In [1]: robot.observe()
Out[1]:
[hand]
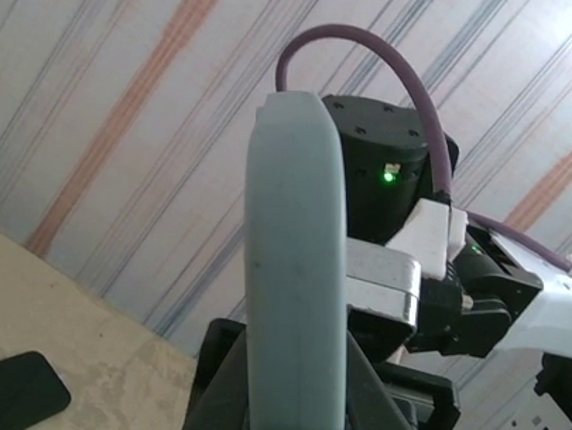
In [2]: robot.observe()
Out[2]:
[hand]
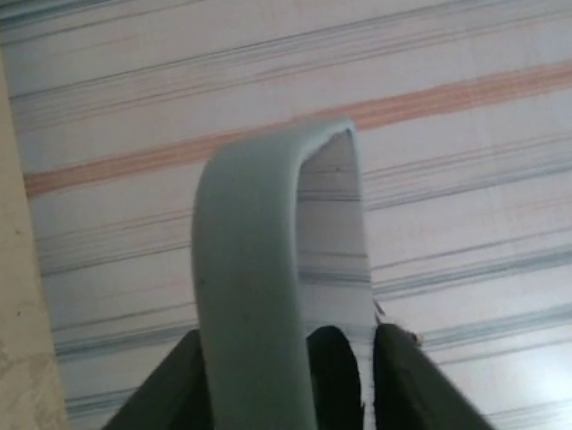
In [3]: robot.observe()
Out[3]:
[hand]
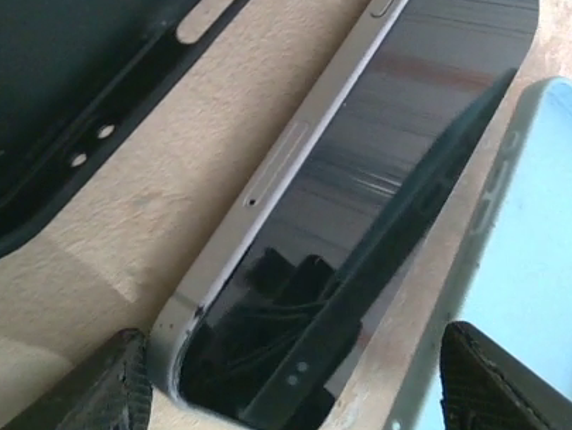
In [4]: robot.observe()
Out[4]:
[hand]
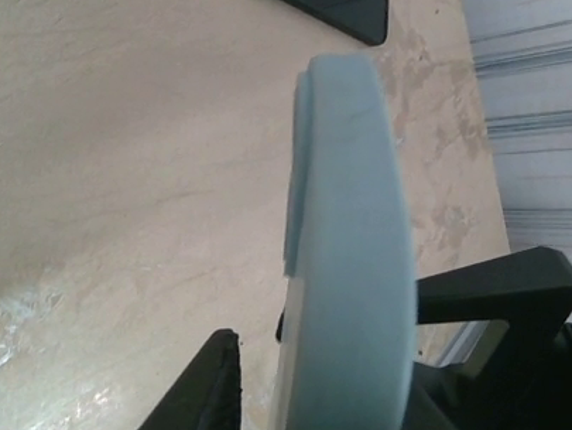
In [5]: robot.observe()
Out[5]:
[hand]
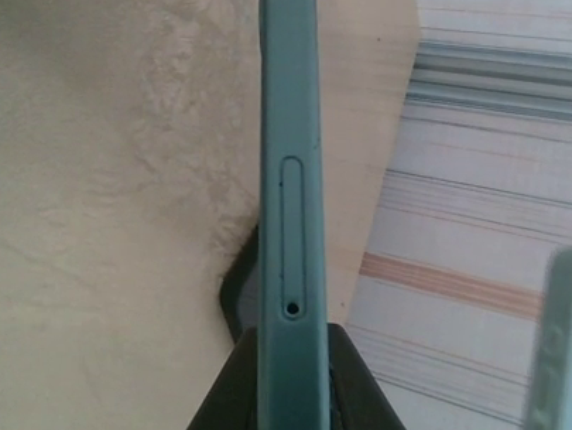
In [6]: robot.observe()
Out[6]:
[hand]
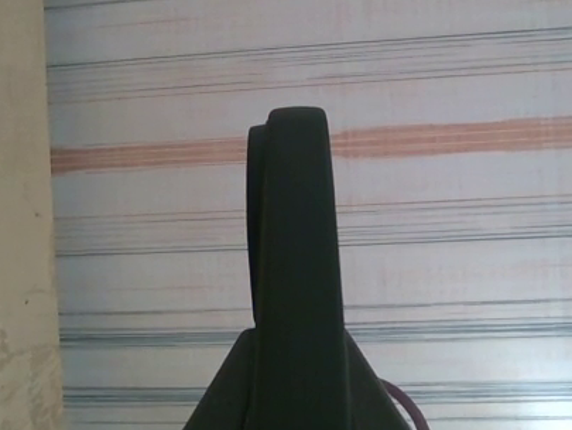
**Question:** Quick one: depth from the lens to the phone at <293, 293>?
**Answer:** 7.8 cm

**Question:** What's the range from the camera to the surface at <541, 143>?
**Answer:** 63.2 cm

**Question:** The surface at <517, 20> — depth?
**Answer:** 61.9 cm

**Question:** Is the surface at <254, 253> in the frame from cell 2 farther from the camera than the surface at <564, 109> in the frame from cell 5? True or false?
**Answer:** false

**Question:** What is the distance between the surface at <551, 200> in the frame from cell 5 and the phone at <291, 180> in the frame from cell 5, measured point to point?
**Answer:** 62.2 cm

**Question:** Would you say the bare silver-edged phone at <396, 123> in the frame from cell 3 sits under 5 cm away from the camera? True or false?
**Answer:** false

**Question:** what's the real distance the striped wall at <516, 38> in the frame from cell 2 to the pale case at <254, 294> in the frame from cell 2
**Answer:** 72.6 cm

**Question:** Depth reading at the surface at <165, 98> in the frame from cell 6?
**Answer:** 66.7 cm

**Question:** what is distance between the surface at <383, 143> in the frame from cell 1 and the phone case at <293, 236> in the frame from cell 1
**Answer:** 18.3 cm

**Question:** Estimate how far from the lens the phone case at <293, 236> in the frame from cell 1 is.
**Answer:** 6.5 cm

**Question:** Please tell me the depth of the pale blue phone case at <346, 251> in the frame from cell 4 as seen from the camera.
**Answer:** 6.6 cm

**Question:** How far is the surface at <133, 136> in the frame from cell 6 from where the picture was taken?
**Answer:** 67.6 cm

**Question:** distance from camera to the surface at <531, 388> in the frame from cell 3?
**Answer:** 7.3 cm

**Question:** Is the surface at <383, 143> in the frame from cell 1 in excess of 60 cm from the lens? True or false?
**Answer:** false

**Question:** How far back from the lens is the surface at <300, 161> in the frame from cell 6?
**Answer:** 8.9 cm

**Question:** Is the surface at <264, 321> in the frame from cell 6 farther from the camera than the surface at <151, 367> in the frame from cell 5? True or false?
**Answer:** false

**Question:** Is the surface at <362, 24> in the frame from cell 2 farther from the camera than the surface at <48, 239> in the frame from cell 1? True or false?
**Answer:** false

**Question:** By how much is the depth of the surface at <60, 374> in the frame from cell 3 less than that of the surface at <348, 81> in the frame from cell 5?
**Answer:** 33.8 cm

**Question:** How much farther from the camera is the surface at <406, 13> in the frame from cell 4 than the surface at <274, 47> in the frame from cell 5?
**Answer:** 38.6 cm

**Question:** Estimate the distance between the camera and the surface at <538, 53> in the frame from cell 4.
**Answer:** 58.2 cm

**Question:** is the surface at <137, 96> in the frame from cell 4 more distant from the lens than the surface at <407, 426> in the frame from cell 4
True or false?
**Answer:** true

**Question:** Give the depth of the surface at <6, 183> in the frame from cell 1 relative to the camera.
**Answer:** 77.2 cm

